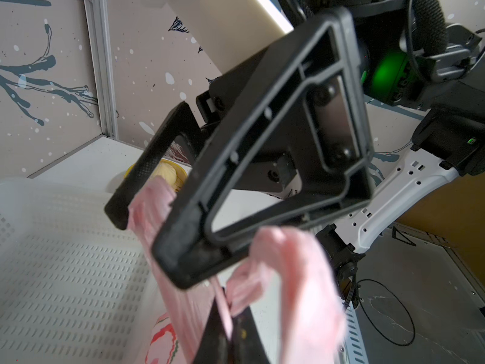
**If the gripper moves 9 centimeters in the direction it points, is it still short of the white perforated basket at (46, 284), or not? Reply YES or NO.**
YES

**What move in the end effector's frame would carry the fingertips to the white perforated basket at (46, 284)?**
It's 31.2 centimeters to the left, 22.7 centimeters down and 17.6 centimeters forward in the gripper's frame.

